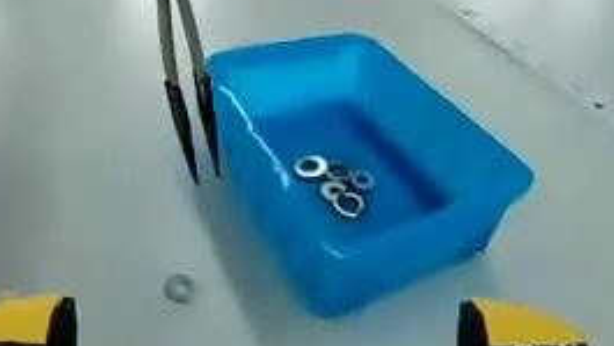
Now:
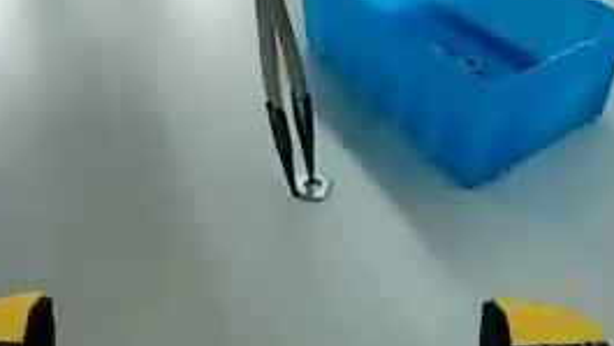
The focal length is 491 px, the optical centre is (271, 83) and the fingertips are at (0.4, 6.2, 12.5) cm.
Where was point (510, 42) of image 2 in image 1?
[411, 158]
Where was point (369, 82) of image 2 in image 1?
[250, 187]
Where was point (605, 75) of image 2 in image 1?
[486, 225]
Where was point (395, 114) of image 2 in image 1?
[267, 224]
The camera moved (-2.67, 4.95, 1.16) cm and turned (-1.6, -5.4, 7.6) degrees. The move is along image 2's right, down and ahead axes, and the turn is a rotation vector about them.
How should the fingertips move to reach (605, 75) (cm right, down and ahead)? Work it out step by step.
In image 1: (486, 225)
Lens distortion: too large to triangulate
Depth ≈ 19.2 cm
Right of the camera ≈ 15.7 cm
Down from the camera ≈ -0.4 cm
Offset = (right, down, depth) - fingertips = (15.7, -0.4, 19.2) - (0.4, 6.2, 12.5) = (15.3, -6.6, 6.7) cm
Between the fingers? no
